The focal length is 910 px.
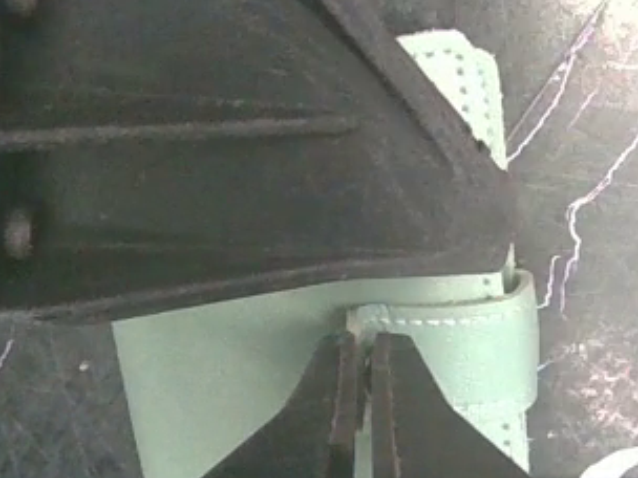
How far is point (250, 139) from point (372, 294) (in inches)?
1.85

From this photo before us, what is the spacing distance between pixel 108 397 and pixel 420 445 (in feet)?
0.38

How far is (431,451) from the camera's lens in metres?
0.09

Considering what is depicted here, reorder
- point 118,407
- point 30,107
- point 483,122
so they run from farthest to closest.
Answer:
point 118,407 → point 483,122 → point 30,107

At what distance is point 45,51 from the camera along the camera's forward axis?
0.355 ft

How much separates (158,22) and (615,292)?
0.11 m

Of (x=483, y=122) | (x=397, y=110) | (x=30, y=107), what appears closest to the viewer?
(x=30, y=107)

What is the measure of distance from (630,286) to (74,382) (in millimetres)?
117

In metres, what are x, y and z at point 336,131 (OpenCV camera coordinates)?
(0.003, -0.015, 0.123)

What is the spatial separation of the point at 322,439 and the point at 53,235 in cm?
4.4

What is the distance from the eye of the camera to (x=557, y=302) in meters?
0.18

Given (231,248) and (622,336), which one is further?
(622,336)

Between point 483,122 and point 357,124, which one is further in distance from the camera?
point 483,122

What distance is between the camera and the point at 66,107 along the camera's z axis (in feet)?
0.35

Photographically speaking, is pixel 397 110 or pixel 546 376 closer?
pixel 397 110

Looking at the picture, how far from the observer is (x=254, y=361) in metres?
0.17

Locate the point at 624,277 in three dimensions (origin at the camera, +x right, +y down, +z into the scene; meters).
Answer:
(0.059, 0.008, 0.173)

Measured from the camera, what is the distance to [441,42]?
144mm

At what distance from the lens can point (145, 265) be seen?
0.12m

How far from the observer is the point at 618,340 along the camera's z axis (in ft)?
0.58

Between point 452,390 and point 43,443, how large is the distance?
98mm

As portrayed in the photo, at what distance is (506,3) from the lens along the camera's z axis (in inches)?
6.42

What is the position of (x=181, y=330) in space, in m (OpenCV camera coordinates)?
(-0.025, 0.017, 0.169)
